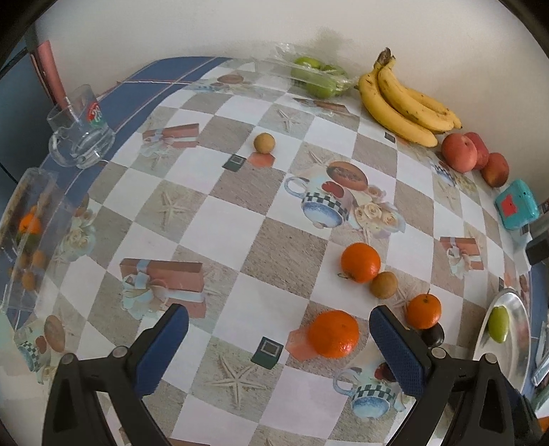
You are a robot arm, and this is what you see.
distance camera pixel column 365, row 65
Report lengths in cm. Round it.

33

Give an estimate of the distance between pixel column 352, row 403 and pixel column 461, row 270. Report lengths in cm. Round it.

21

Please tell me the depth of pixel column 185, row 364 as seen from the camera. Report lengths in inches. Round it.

6

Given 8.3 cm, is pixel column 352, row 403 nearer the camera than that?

no

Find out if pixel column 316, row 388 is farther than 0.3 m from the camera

no

